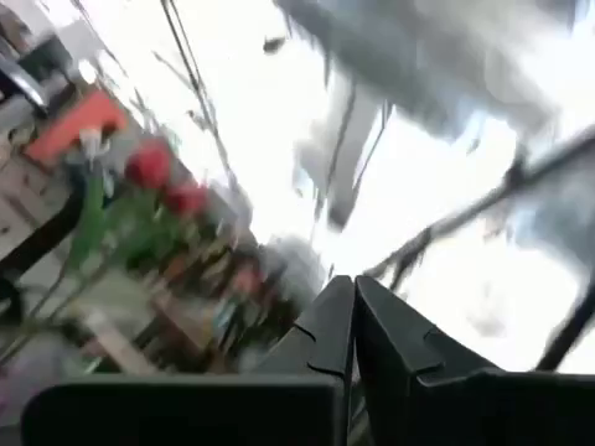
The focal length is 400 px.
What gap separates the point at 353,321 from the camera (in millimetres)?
82

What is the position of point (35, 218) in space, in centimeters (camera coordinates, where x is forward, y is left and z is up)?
(402.3, 254.4, 4.1)

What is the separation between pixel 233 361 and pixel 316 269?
2.506m

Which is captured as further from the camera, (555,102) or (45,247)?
(45,247)

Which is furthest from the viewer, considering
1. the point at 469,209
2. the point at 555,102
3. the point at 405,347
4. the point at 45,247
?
the point at 469,209

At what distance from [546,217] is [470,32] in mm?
1263

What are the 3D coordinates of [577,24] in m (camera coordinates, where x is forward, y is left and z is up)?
(1.950, -1.421, 1.012)

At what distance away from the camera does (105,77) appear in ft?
14.216

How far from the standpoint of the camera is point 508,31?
2176 millimetres

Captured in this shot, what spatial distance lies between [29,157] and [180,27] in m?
1.947

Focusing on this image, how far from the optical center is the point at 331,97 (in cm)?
336.8

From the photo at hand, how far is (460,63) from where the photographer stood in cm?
244.7

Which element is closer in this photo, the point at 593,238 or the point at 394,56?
the point at 593,238

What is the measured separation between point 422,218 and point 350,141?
2.922 ft

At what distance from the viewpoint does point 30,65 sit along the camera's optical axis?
3.691 m

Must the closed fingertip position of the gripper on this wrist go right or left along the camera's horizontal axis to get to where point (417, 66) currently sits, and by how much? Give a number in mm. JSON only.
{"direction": "right", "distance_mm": 792}

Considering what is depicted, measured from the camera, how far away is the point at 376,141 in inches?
125.77

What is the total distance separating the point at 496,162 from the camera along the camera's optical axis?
2.576 meters

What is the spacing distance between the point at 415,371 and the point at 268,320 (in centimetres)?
218.6

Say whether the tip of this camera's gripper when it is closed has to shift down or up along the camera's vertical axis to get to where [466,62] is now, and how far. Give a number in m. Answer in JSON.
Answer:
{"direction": "up", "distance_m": 1.011}

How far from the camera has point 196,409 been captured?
0.115 feet

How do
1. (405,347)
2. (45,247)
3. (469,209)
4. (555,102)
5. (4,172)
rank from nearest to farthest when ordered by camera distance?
1. (405,347)
2. (555,102)
3. (45,247)
4. (469,209)
5. (4,172)

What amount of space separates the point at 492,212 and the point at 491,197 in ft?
0.431

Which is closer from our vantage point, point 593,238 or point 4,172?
point 593,238

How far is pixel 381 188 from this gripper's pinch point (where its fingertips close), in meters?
3.368

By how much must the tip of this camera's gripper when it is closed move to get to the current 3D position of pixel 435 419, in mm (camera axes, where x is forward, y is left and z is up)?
(-57, -2, -6)

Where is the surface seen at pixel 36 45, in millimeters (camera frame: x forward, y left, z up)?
(3676, 2310, 1579)
